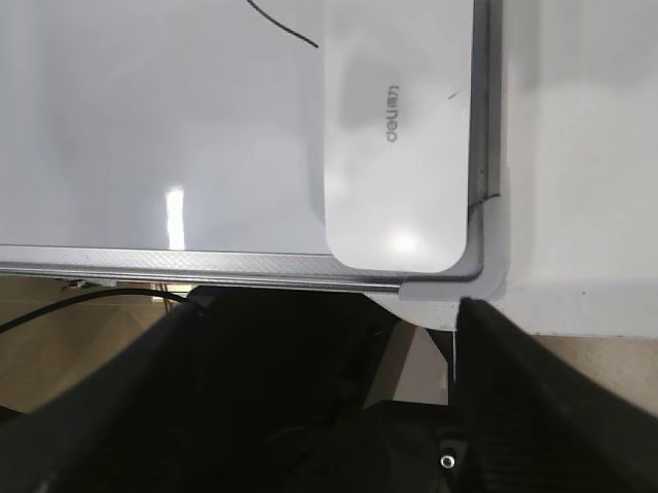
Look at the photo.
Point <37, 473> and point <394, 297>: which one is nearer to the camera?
point <37, 473>

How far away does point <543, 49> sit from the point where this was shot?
around 23.0 centimeters

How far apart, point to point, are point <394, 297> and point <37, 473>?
around 20.9 centimeters

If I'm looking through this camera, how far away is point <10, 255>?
around 32.1 centimeters

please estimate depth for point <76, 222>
around 30.6 centimeters

